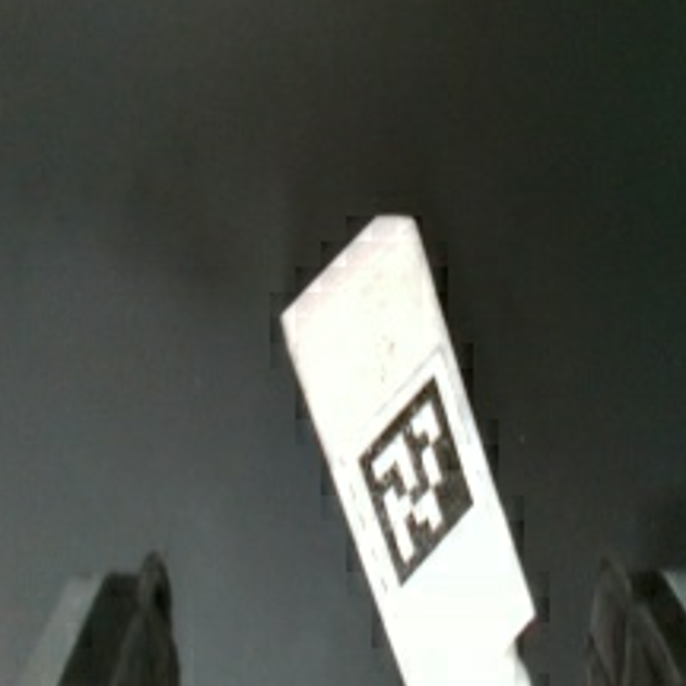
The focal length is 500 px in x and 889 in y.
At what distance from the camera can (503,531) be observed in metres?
0.115

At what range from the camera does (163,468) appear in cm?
12.9

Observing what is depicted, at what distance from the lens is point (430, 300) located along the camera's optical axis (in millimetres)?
107

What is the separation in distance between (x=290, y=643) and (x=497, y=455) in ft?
0.215

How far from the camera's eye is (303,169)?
0.424ft

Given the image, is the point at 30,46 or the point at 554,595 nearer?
the point at 30,46

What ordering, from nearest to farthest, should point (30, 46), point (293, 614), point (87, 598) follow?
point (87, 598) → point (30, 46) → point (293, 614)

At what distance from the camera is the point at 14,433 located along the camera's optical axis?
12.2 cm

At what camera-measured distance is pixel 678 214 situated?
0.149 m

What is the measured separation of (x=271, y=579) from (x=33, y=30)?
3.72 inches

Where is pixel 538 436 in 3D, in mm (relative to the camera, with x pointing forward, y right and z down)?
(147, 57, 15)

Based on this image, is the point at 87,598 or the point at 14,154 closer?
the point at 87,598

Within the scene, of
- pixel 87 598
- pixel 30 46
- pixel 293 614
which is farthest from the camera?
pixel 293 614

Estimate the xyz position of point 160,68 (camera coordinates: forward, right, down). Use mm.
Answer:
(121, -44, -37)

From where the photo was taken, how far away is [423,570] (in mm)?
112

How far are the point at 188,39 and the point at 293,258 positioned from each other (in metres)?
0.039

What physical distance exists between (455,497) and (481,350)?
3.7 centimetres

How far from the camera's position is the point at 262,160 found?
127 mm

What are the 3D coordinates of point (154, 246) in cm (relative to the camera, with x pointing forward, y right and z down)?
(12.4, -4.6, -1.3)

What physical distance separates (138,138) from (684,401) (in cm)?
16.3

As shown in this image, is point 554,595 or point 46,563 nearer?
point 46,563

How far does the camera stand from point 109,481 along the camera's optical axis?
127 mm
